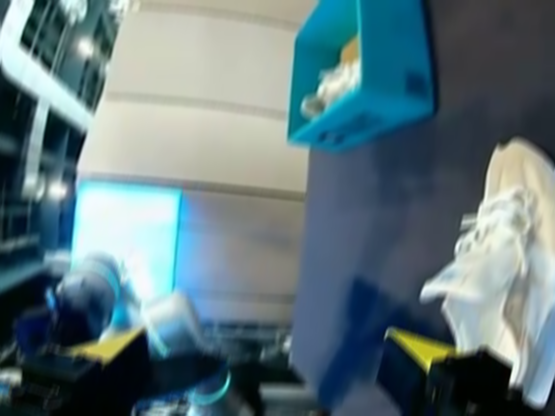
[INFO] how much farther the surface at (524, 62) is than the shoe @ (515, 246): 2.3 inches
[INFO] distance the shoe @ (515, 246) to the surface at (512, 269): 1.0 inches
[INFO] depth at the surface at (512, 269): 8.3 inches
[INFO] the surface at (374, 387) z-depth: 20.9 inches
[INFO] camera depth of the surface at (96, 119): 76.2 inches
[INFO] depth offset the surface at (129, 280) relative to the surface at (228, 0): -18.4 inches
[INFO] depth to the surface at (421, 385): 3.0 inches
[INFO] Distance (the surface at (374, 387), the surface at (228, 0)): 104.2 inches
